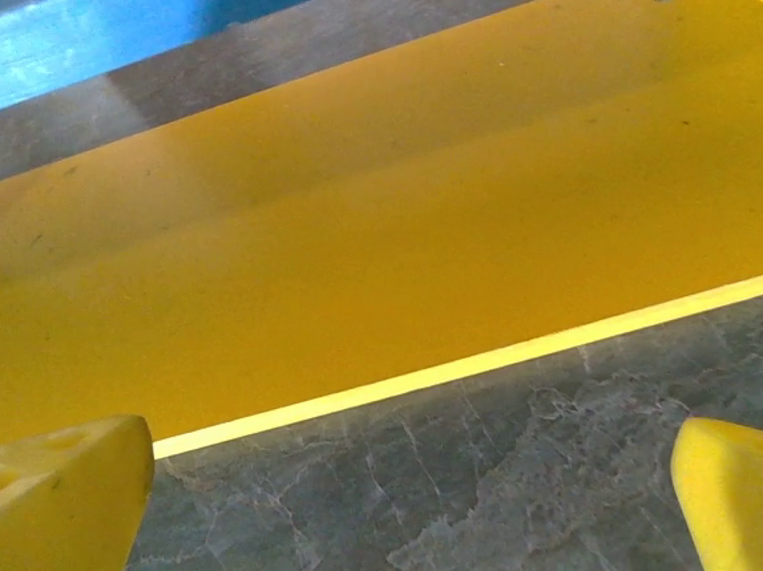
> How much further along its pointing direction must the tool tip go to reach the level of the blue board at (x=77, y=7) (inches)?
0.4in
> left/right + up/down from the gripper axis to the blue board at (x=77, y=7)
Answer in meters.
left 0.047m / up 0.071m
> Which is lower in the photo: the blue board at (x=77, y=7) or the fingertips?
the fingertips
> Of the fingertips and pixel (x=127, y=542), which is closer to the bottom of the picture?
pixel (x=127, y=542)
